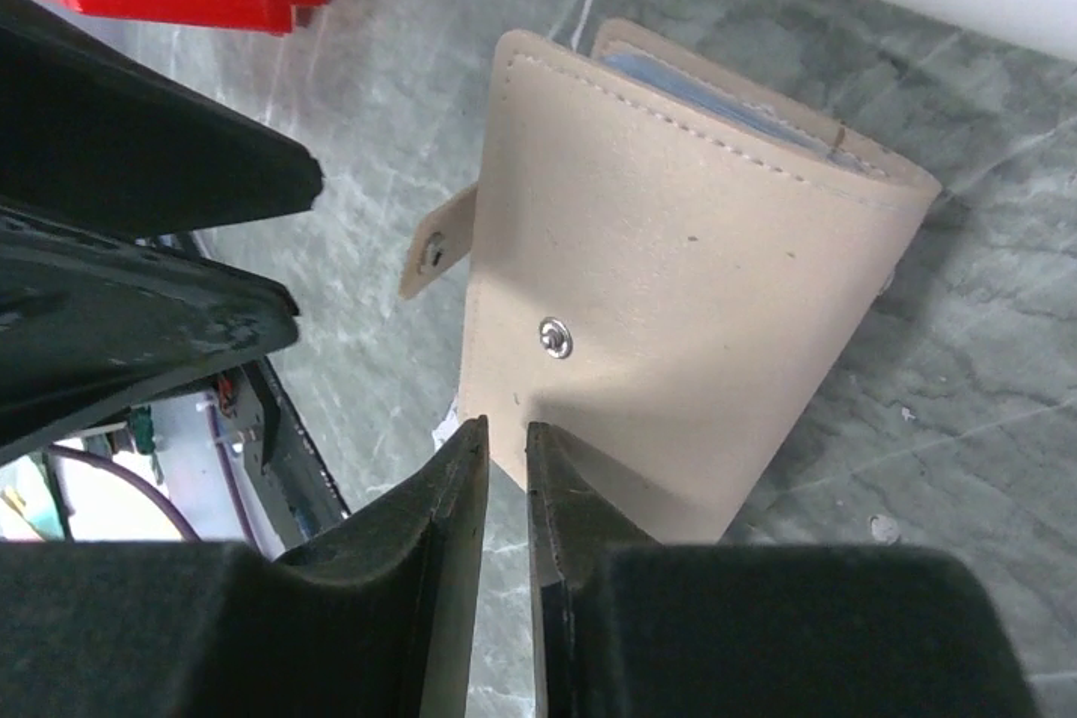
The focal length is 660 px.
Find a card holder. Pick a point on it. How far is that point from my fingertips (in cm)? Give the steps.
Where the fingertips would meet: at (505, 435), depth ≈ 14.9 cm
Card holder: at (681, 223), depth ≈ 10.8 cm
Forward = object depth − fingertip depth = 10.8 − 14.9 = -4.1 cm
Right of the fingertips ≈ 3.1 cm
Down from the fingertips ≈ -4.0 cm
Total distance = √(forward² + right² + down²) = √((-4.1)² + 3.1² + (-4.0)²) = 6.5 cm
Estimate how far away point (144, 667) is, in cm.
2.9
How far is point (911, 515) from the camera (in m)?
0.11
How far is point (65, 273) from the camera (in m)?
0.10
